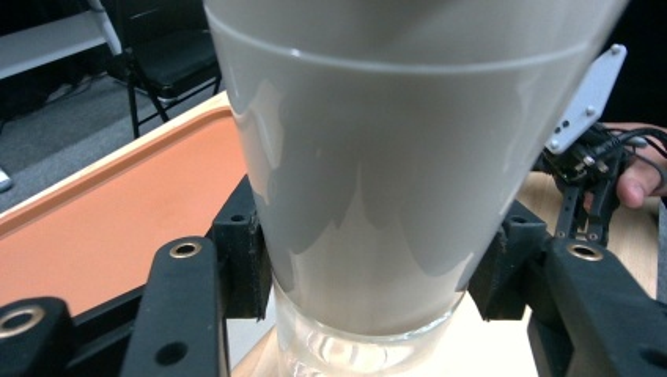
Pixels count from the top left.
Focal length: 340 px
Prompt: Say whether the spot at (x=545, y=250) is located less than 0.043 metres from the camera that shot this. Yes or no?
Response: no

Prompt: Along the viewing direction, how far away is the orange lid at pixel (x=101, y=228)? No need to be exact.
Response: approximately 0.25 metres

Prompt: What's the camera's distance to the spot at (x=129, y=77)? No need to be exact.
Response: approximately 1.05 metres

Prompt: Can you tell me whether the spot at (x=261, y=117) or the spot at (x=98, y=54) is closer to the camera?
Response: the spot at (x=261, y=117)

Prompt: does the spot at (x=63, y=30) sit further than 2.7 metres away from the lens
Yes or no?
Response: no

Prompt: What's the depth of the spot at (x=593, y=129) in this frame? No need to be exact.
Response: approximately 0.27 metres

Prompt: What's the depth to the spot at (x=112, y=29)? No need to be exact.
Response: approximately 1.68 metres

